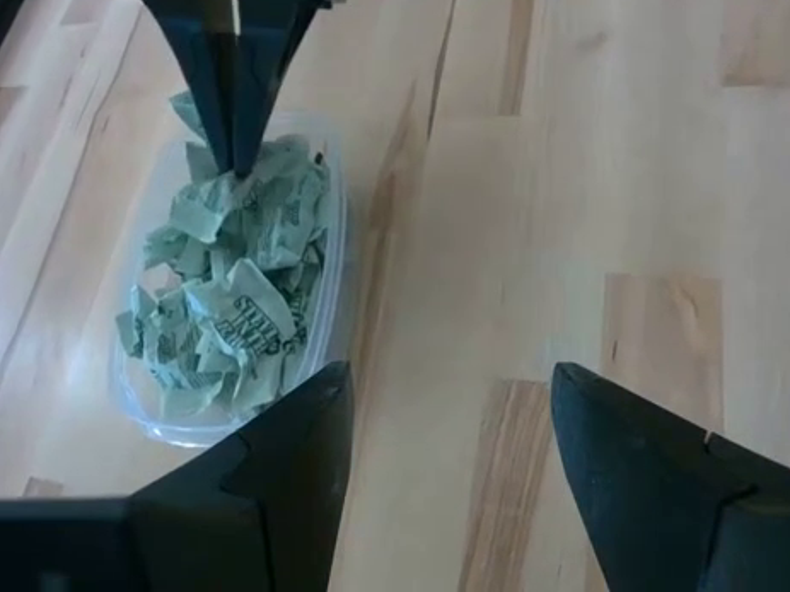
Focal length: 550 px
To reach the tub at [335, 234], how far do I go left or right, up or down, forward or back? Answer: left: 3.8 centimetres / up: 0.0 centimetres / forward: 12.0 centimetres
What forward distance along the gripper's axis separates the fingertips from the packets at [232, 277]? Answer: 10.4 centimetres
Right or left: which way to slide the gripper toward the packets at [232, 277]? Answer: left
